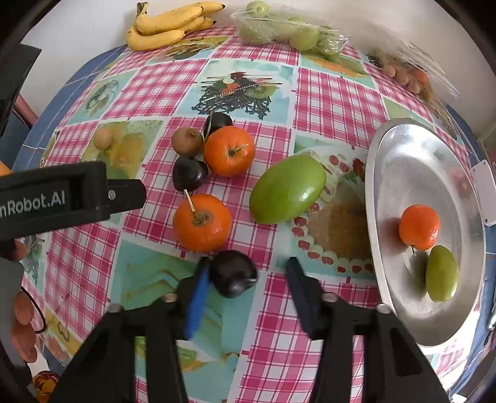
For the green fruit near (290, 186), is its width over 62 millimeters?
no
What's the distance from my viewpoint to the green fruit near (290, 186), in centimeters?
11.1 centimeters
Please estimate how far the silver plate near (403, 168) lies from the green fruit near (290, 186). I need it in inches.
5.8 inches
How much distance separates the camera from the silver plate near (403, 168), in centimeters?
14.6 centimeters
